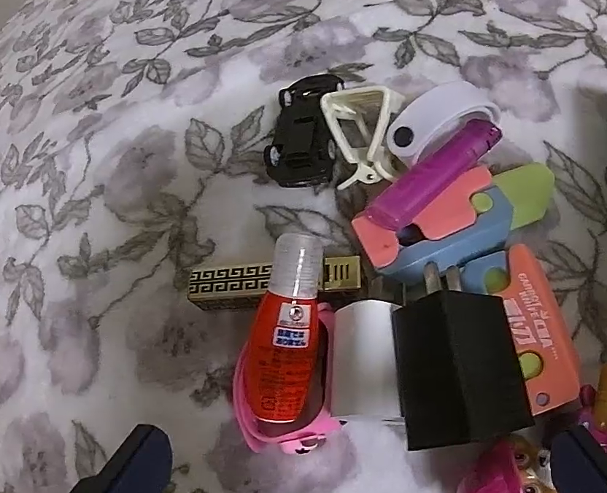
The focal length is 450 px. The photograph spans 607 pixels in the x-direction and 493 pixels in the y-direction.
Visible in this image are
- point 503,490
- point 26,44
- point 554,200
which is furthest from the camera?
point 26,44

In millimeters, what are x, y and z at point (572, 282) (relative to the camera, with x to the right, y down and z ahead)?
(122, 14, 177)

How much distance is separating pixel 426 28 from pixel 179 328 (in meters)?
0.244

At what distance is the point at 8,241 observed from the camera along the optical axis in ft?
0.935

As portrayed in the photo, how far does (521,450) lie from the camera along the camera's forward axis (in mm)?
134

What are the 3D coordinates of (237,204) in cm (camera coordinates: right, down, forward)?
(-3.6, -2.3, 24.0)

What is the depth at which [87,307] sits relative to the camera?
236 mm

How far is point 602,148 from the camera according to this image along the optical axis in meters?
0.203

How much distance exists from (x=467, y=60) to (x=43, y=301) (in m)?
0.304

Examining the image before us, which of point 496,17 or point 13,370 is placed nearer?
point 13,370

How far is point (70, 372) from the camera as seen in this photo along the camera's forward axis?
22.1cm

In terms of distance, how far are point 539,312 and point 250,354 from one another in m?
0.115

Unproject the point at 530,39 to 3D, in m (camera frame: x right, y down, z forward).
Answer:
(0.145, -0.144, 0.249)

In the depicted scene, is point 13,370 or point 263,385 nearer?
point 263,385

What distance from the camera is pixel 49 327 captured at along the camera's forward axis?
238mm

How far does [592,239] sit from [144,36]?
0.381 metres

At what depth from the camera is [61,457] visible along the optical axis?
20.0 cm

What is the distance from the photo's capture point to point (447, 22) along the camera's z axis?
0.890 feet

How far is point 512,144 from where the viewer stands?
216mm

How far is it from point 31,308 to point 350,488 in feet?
0.730

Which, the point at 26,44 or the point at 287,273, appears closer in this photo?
the point at 287,273

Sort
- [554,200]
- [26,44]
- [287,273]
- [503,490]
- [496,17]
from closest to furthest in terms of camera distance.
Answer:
1. [503,490]
2. [287,273]
3. [554,200]
4. [496,17]
5. [26,44]
